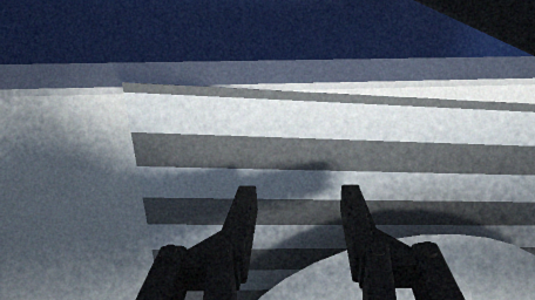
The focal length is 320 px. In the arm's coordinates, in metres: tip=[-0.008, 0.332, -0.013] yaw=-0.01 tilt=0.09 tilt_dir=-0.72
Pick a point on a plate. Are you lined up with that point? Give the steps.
Plate: pixel (476, 265)
Spot straight below the gripper: (295, 168)
Error right in the picture ≈ 0.095 m
Error up in the picture ≈ -0.062 m
Picture right, in the arm's axes = (cos(yaw), sin(yaw)) = (cos(-0.01), sin(-0.01)) = (1.000, -0.010)
Picture up, in the arm's axes = (-sin(yaw), cos(yaw)) = (0.010, 1.000)
Move = error right × picture right + error up × picture up = 0.095 × (1.000, -0.010) + (-0.062) × (0.010, 1.000) = (0.094, -0.063) m
Goal = tip + move = (-0.008, 0.332) + (0.094, -0.063) = (0.086, 0.269) m
Distance to move = √(0.094² + (-0.063)²) = 0.113 m
Lined up (within 0.02 m)? 0.113 ≥ 0.02, so no
